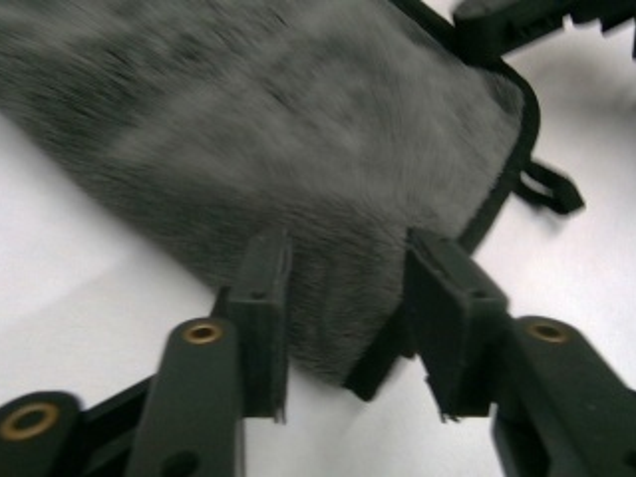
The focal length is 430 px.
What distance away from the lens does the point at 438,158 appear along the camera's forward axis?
17.3 cm

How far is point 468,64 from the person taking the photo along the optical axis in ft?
0.661

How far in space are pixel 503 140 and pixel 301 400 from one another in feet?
0.450

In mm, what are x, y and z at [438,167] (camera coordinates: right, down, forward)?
(47, -28, 171)

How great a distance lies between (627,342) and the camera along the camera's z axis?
179 millimetres

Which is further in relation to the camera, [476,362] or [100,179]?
[100,179]

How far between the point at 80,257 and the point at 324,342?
81mm

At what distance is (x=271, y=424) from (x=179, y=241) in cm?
6.2

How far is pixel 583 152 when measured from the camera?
0.228 metres

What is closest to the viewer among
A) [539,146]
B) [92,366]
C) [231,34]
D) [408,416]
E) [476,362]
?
[476,362]

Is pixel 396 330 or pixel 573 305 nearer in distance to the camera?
pixel 396 330

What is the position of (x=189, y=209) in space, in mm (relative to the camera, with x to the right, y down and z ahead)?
(-40, -9, 133)

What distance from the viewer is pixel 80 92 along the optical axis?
0.142 m

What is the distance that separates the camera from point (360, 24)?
0.191 metres

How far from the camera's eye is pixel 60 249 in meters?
0.132

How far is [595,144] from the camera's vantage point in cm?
23.4

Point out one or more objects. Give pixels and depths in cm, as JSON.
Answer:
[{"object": "towel", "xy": [279, 130], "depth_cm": 15.8}]

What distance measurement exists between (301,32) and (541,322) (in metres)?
0.155
